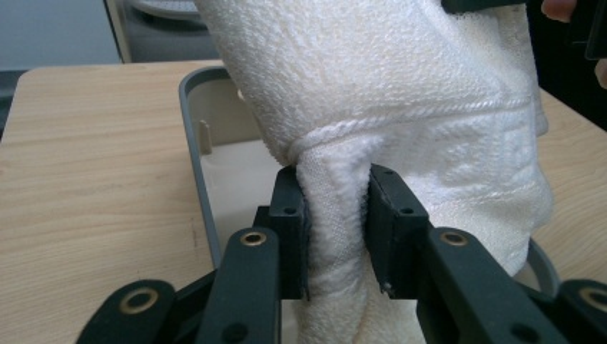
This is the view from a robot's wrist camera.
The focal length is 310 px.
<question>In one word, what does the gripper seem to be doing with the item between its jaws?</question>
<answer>Gripping</answer>
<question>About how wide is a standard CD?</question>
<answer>A standard CD is about 12 centimetres across.</answer>
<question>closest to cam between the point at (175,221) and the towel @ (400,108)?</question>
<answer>The towel @ (400,108) sits closer.</answer>
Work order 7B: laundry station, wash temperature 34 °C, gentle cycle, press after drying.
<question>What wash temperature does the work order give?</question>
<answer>The work order gives a wash temperature of 34 °C.</answer>
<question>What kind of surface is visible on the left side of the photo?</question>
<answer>A light wood-grain tabletop</answer>
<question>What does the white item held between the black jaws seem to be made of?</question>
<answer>Terry cloth fabric</answer>
